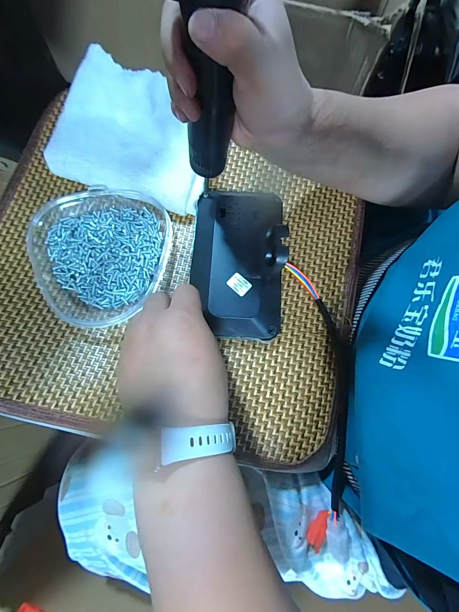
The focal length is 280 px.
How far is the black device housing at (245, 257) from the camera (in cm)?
26.8
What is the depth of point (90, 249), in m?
0.278
